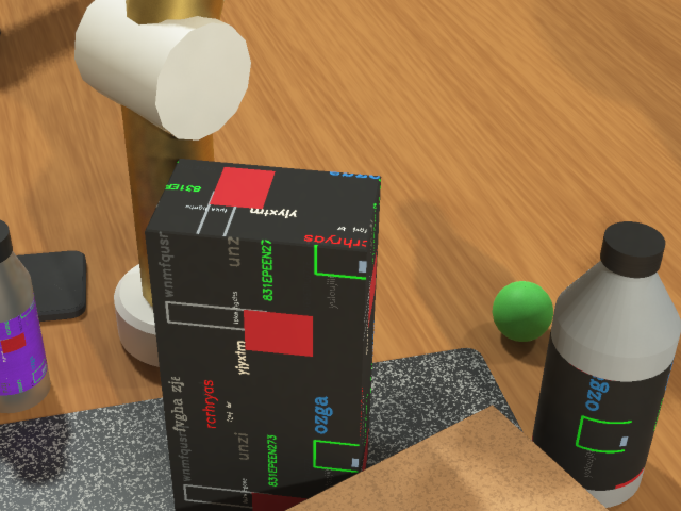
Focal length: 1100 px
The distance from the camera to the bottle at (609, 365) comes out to 55.2 cm.
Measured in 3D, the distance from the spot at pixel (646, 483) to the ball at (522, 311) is 13.4 cm.
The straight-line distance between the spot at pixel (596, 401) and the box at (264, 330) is 18.0 cm.
